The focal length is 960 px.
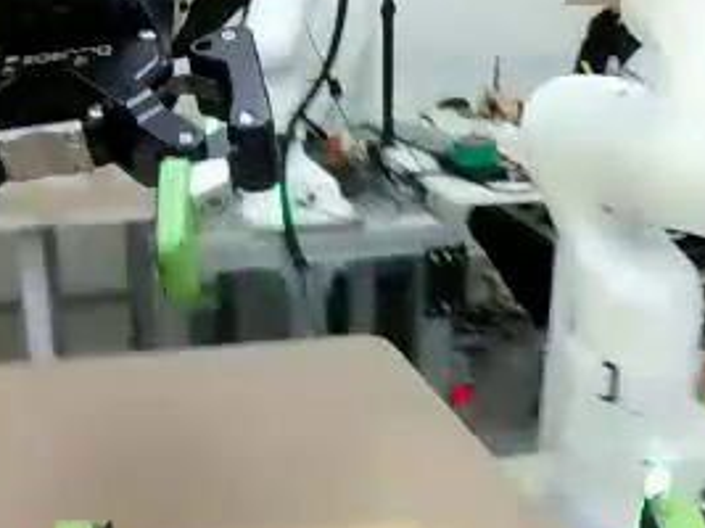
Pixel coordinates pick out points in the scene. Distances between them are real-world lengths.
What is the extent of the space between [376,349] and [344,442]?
0.174 meters

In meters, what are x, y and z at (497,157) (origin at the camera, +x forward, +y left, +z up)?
(1.985, -0.305, 0.223)

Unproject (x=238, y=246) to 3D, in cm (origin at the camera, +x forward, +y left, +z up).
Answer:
(171.0, 20.3, 3.0)

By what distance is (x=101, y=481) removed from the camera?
0.632 m

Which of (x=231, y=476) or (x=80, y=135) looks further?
(x=231, y=476)

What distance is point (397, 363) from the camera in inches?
32.95

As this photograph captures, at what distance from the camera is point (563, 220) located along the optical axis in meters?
0.792

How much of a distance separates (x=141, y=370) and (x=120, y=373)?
0.019 m

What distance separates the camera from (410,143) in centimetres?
224.6

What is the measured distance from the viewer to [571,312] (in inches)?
31.73

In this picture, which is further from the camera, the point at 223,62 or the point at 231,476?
the point at 231,476

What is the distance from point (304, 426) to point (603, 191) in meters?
0.299

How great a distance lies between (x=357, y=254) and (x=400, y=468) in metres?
1.131

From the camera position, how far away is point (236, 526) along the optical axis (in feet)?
1.928

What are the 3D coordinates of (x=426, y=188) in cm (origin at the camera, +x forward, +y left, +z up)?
(194.5, -15.1, 15.3)

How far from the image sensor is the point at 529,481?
0.863m

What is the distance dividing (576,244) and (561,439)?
6.97 inches

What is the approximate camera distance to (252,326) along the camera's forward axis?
2.309m

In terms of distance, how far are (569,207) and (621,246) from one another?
0.057 metres

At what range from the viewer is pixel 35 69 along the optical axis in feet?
0.993
